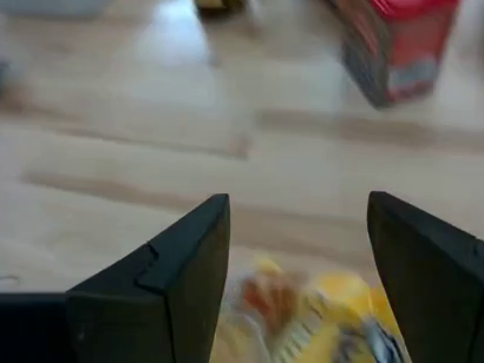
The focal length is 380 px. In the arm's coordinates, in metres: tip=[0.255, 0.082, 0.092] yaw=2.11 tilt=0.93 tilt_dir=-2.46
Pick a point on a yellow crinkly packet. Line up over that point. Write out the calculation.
Yellow crinkly packet: at (302, 304)
Spot straight below the gripper: (329, 291)
Error right in the picture ≈ -0.008 m
Error up in the picture ≈ -0.016 m
Picture right, in the arm's axes = (cos(yaw), sin(yaw)) = (cos(2.11), sin(2.11)) = (-0.513, 0.858)
Picture up, in the arm's axes = (-sin(yaw), cos(yaw)) = (-0.858, -0.513)
Move = error right × picture right + error up × picture up = -0.008 × (-0.513, 0.858) + (-0.016) × (-0.858, -0.513) = (0.018, 0.001) m
Goal = tip + move = (0.255, 0.082) + (0.018, 0.001) = (0.273, 0.083) m
Length of the move = √(0.018² + 0.001²) = 0.018 m
Lined up before the move (within 0.02 m)? 0.018 < 0.02, so yes
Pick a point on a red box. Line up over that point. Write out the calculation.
Red box: at (403, 10)
Spot straight below the gripper: (329, 291)
Error right in the picture ≈ 0.051 m
Error up in the picture ≈ 0.120 m
Picture right, in the arm's axes = (cos(yaw), sin(yaw)) = (cos(2.11), sin(2.11)) = (-0.513, 0.858)
Picture up, in the arm's axes = (-sin(yaw), cos(yaw)) = (-0.858, -0.513)
Move = error right × picture right + error up × picture up = 0.051 × (-0.513, 0.858) + 0.120 × (-0.858, -0.513) = (-0.129, -0.018) m
Goal = tip + move = (0.255, 0.082) + (-0.129, -0.018) = (0.126, 0.064) m
Length of the move = √((-0.129)² + (-0.018)²) = 0.130 m
Lined up before the move (within 0.02 m)? 0.130 ≥ 0.02, so no
